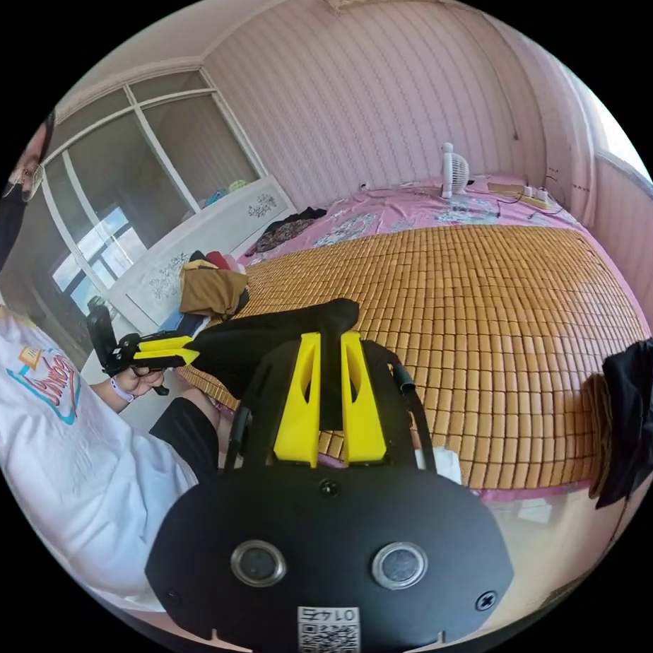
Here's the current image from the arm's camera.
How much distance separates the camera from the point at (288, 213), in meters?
1.894 m
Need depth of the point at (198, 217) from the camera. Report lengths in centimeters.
121.3 cm
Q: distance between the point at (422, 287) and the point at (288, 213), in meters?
1.900 m
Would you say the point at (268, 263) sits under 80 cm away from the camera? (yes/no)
no
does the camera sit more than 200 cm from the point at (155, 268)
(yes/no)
no
